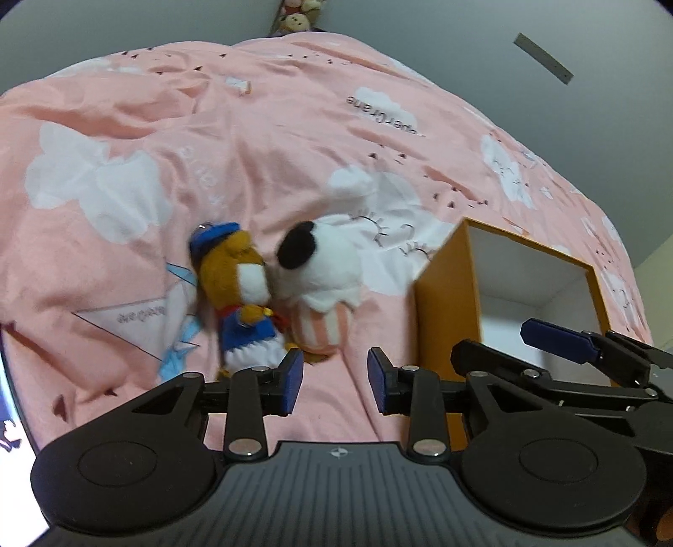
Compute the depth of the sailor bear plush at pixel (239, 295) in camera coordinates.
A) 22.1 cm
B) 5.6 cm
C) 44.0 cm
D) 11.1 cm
A
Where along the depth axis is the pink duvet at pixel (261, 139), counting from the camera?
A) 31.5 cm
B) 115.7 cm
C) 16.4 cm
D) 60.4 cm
A
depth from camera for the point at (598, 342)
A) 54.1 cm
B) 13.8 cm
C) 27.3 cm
B
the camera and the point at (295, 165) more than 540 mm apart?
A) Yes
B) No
B
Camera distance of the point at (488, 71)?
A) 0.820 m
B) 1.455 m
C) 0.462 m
B
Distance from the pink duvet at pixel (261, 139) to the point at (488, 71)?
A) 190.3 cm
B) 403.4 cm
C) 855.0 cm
A
